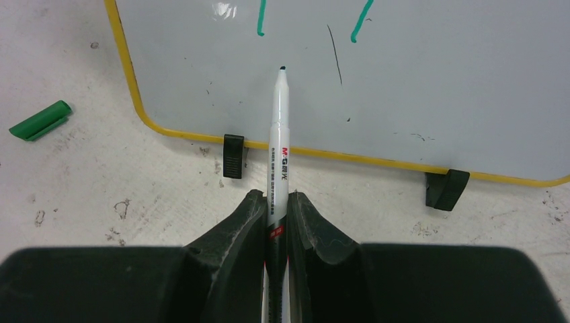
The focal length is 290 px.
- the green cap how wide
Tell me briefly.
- 0.6in or so.
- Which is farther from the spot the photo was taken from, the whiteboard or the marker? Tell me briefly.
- That would be the whiteboard.
